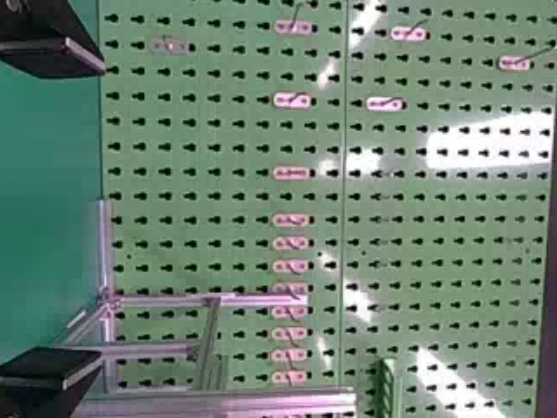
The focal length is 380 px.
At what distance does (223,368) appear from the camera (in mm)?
507

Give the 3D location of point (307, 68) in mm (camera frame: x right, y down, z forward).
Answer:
(61, -294, 789)

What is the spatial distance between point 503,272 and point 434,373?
289mm

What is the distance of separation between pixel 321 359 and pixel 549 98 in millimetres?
793

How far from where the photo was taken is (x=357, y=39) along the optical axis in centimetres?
79.6

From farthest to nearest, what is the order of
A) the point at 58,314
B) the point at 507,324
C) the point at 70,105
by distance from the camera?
the point at 507,324, the point at 70,105, the point at 58,314

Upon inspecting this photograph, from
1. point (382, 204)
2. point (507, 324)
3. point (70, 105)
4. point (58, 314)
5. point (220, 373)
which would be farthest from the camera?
point (507, 324)

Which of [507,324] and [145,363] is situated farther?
[507,324]

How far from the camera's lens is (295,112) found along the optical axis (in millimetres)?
792

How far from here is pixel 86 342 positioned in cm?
68.9

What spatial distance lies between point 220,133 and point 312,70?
235mm

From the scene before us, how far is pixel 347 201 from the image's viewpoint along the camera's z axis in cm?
81.8

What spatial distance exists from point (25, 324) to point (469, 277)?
86.1 centimetres

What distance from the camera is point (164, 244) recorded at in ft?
2.61

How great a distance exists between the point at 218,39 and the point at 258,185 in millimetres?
309

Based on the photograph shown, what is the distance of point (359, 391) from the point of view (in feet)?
2.80

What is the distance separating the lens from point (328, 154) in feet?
2.64

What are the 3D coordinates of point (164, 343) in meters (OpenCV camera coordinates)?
(-0.171, 0.203, 0.563)

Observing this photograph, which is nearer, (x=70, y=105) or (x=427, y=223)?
(x=70, y=105)

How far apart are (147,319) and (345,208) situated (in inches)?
19.12

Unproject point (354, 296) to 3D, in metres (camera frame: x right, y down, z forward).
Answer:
(0.170, 0.197, 0.836)

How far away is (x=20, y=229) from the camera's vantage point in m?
0.49
